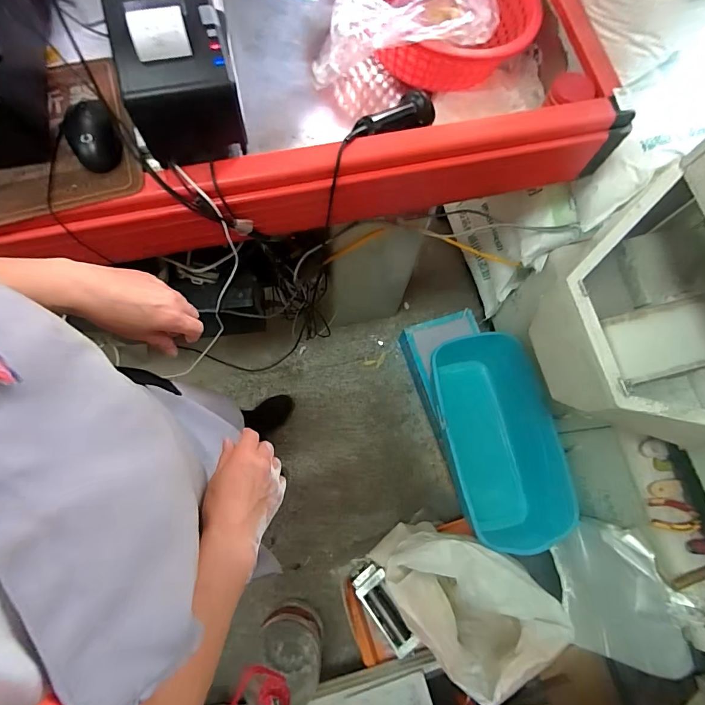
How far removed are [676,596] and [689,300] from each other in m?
0.529

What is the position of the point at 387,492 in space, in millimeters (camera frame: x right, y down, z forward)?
(108, 429, 1241)

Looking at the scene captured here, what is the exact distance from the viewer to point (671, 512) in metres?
0.747

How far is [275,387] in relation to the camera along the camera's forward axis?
132.8cm

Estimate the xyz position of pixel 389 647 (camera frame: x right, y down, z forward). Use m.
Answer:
(0.096, 0.761, 1.042)

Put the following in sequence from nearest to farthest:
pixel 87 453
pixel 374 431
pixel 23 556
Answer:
pixel 23 556
pixel 87 453
pixel 374 431

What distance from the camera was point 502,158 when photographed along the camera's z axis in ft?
2.025

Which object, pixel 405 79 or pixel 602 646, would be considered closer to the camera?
pixel 405 79

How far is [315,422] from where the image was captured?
1313 millimetres

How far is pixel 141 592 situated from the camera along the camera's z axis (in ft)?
0.706

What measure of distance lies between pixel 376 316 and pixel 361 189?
2.555ft

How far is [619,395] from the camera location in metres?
0.591

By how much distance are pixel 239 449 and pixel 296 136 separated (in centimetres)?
48.2

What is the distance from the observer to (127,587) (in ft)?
0.695

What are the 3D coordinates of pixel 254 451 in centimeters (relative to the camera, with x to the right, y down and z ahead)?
(-10.3, 10.4, 42.6)

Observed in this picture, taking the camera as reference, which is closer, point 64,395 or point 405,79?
point 64,395

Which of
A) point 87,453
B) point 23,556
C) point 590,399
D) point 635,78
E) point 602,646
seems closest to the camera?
point 23,556

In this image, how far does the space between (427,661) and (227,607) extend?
0.844 metres

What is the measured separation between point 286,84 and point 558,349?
2.139 feet

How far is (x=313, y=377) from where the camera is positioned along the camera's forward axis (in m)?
1.344

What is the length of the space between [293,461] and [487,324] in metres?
0.763

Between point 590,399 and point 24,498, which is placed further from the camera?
point 590,399

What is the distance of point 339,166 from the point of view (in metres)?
0.573
